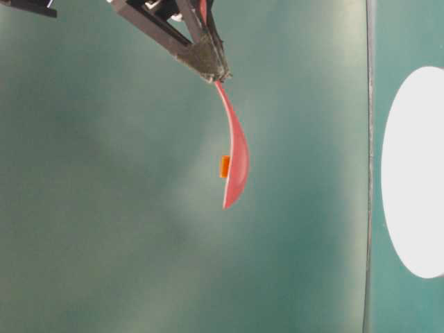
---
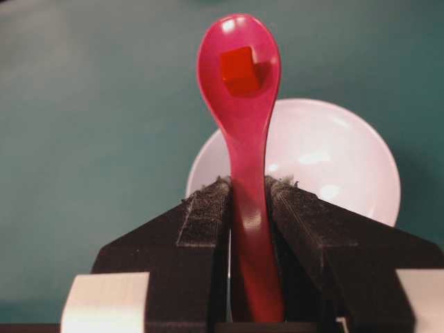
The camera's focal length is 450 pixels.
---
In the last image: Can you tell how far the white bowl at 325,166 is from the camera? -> roughly 0.361m
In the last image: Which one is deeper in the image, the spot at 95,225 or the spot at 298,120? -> the spot at 95,225
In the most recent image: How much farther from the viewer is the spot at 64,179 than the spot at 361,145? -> roughly 0.130m
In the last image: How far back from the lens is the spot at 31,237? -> roughly 0.437m
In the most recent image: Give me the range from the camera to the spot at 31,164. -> roughly 0.479m
